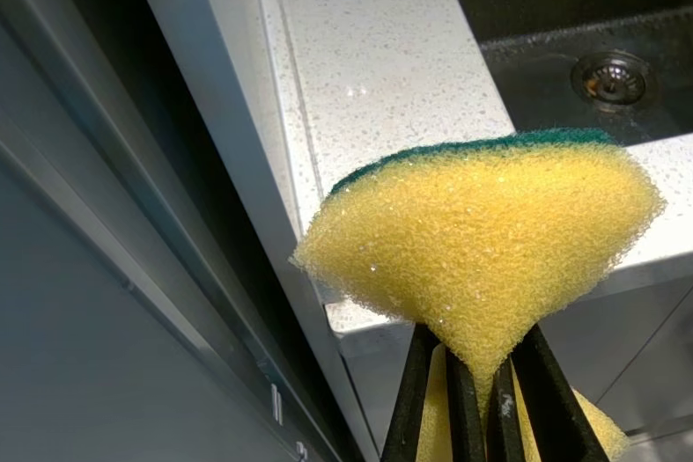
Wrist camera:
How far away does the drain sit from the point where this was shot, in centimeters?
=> The camera is 74.8 centimetres from the drain.
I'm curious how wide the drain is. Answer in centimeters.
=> I'd put it at 10.9 centimetres.
